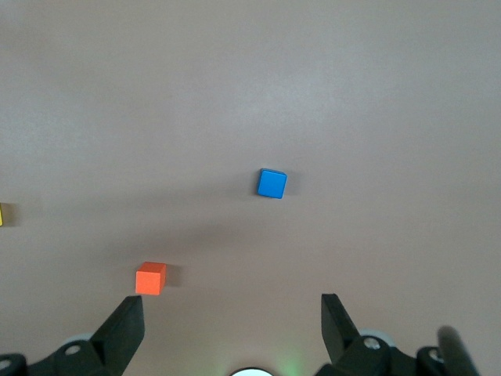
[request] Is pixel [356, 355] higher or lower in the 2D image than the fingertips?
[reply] In the 2D image, pixel [356, 355] appears lower than the fingertips.
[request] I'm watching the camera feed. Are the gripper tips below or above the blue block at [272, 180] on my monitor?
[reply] The gripper tips appear below the blue block at [272, 180] in the shot.
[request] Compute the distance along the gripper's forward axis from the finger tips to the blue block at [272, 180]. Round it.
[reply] In the gripper's forward direction, the gap from the tips to the blue block at [272, 180] measures 44 centimeters.
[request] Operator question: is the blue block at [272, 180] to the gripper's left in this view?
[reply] No
